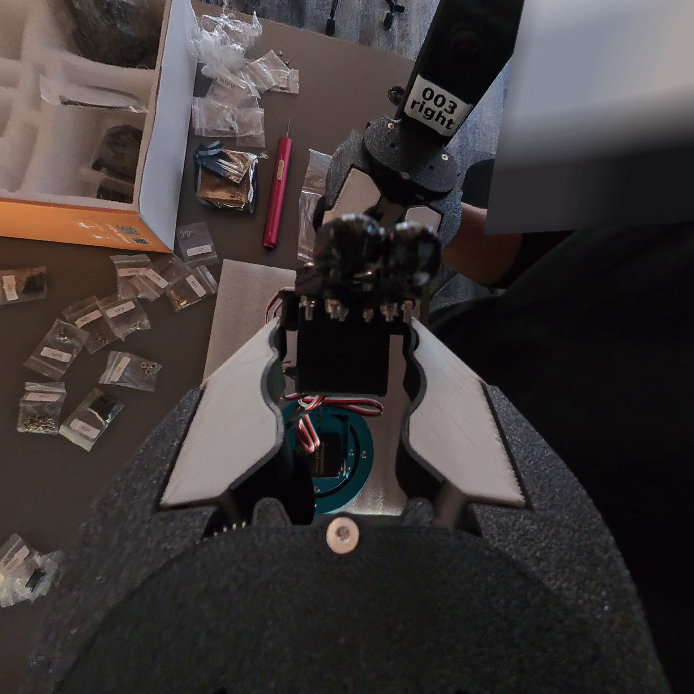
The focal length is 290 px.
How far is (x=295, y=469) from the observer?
0.275 m

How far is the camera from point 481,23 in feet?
0.461

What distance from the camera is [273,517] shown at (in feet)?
0.187

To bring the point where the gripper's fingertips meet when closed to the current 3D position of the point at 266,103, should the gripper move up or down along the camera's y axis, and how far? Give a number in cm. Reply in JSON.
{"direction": "up", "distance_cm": 34.6}

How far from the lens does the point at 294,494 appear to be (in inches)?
11.00

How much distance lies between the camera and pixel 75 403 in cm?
33.9

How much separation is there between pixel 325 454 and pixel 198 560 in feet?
0.813

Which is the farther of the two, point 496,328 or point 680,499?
point 496,328

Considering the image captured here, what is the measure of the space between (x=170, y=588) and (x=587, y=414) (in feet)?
0.861

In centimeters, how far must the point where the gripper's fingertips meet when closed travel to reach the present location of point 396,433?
29.2

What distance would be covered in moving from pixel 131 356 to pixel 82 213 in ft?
0.520

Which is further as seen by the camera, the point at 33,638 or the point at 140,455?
the point at 33,638

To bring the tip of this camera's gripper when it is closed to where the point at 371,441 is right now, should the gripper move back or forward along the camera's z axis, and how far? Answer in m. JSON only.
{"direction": "forward", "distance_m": 0.170}

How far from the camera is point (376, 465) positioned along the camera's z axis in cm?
39.1

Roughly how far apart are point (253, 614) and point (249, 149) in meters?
0.509

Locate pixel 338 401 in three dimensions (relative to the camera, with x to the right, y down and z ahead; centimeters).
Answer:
(-0.7, 4.7, 25.0)

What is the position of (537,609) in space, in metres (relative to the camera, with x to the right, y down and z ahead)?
(0.028, 0.039, 0.043)

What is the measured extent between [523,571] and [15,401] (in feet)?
1.614

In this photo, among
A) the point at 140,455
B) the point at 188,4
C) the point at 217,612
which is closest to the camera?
the point at 217,612

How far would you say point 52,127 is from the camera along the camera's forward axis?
0.307 metres

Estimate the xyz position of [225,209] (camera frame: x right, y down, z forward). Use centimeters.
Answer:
(-16.7, -18.8, 39.9)

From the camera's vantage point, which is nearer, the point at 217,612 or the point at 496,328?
the point at 217,612

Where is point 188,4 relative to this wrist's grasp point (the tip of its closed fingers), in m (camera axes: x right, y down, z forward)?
(-0.197, -0.414, 0.211)

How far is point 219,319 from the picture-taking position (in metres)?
0.379

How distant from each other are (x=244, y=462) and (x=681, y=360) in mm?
231

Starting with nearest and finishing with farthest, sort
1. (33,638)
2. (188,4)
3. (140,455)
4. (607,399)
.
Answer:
(140,455), (607,399), (33,638), (188,4)

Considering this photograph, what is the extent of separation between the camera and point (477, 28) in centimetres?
14.3
